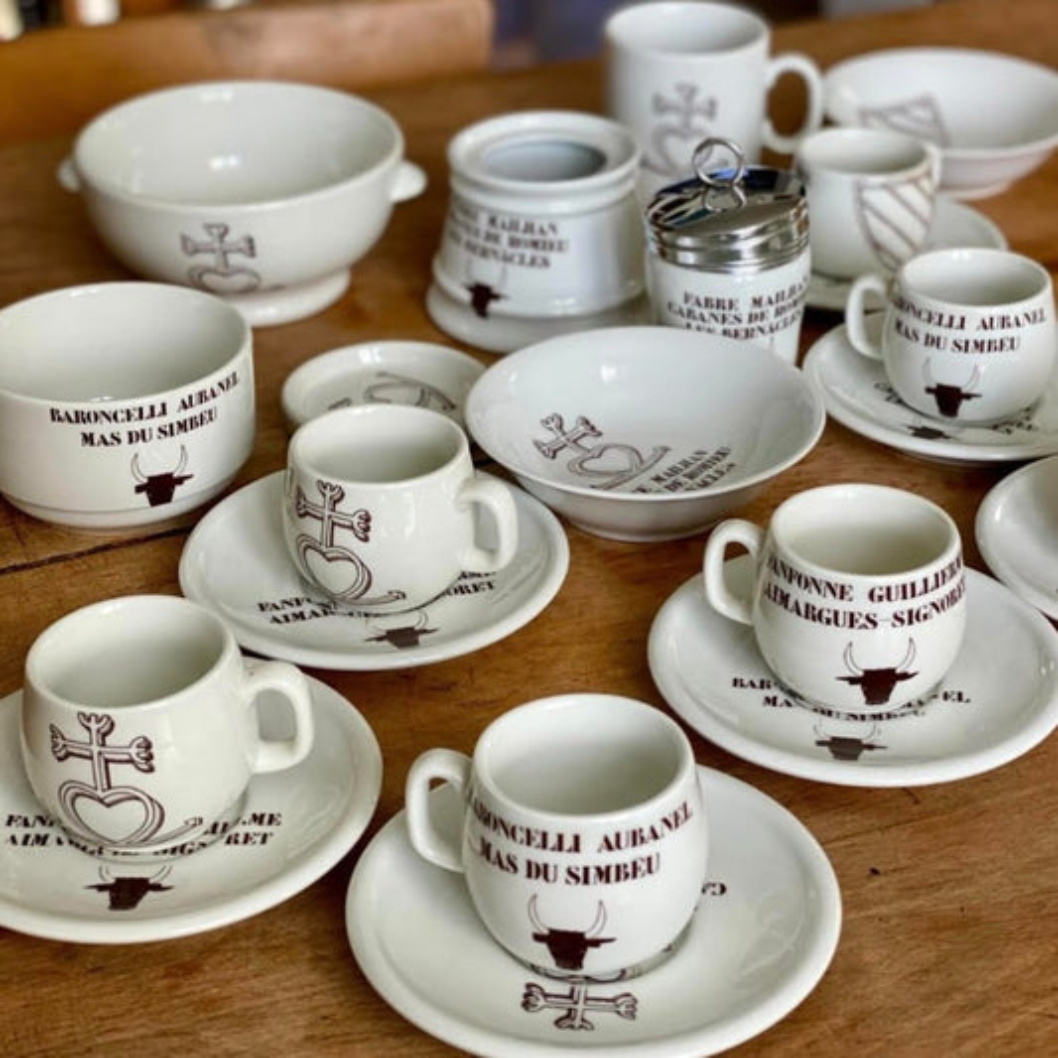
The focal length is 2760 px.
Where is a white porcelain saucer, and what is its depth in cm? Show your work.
Location: (612, 1019)
Edge pixels: (362, 967), (838, 927)
Apparent size = √((838 − 362)² + (967 − 927)²) = 478 px
Physical size ≈ 13.8 cm
Depth = focal length × physical size ÷ apparent size = 2760 × 13.8 ÷ 478 = 79.7 cm
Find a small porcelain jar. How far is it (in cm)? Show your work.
Location: (538, 229)
Edge pixels: (487, 348), (588, 114)
Apparent size = √((588 − 487)² + (348 − 114)²) = 255 px
Physical size ≈ 10.1 cm
Depth = focal length × physical size ÷ apparent size = 2760 × 10.1 ÷ 255 = 109.3 cm
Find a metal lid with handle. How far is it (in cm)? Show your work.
Location: (729, 215)
Edge pixels: (648, 219), (806, 211)
Apparent size = √((806 − 648)² + (219 − 211)²) = 158 px
Physical size ≈ 6.0 cm
Depth = focal length × physical size ÷ apparent size = 2760 × 6.0 ÷ 158 = 104.8 cm
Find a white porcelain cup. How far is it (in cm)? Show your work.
Location: (572, 830)
Edge pixels: (477, 743), (683, 929)
Apparent size = √((683 − 477)² + (929 − 743)²) = 278 px
Physical size ≈ 7.9 cm
Depth = focal length × physical size ÷ apparent size = 2760 × 7.9 ÷ 278 = 78.4 cm
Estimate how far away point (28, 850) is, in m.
0.835
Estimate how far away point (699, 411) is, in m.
1.028
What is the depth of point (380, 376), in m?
1.070
